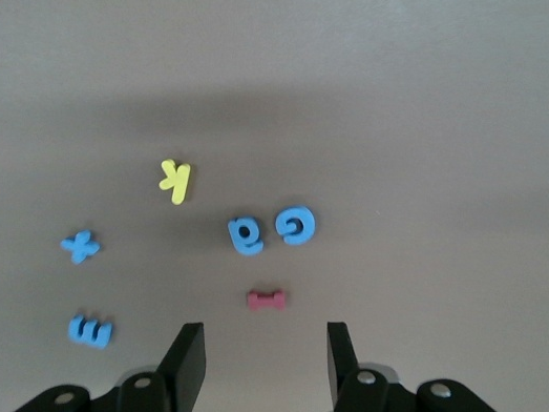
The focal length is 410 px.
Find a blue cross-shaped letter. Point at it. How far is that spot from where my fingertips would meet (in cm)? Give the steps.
Where the fingertips would meet: at (264, 343), depth: about 16.4 cm
Blue cross-shaped letter: at (82, 248), depth: about 34.9 cm
Ahead = object depth - fingertip depth = 34.9 - 16.4 = 18.5 cm
Right of the fingertips: about -16.9 cm
Down from the fingertips: about -1.4 cm
Distance = sqrt(ahead^2 + right^2 + down^2) = sqrt(18.5^2 + (-16.9)^2 + (-1.4)^2) = 25.1 cm
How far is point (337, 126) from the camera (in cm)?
31.4
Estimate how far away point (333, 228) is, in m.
0.341
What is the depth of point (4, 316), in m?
0.383
